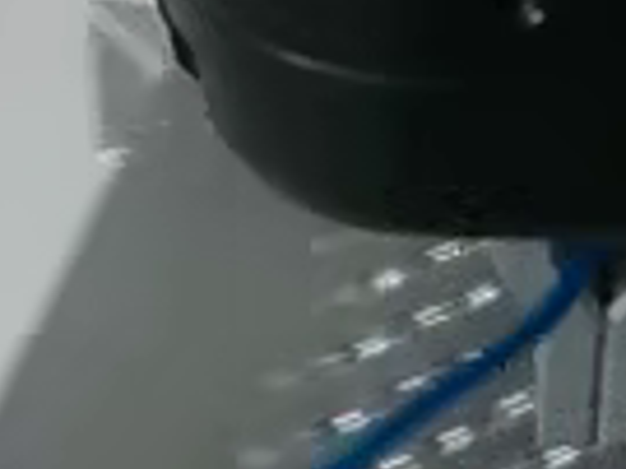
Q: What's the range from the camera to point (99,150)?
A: From the lens, point (99,150) is about 13.6 inches away.
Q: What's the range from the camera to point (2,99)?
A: From the lens, point (2,99) is about 14.2 inches away.
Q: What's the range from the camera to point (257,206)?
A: From the lens, point (257,206) is about 12.2 inches away.
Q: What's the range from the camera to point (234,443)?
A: From the lens, point (234,443) is about 10.2 inches away.
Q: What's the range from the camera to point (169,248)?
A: From the lens, point (169,248) is about 11.8 inches away.
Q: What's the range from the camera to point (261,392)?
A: From the lens, point (261,392) is about 10.6 inches away.
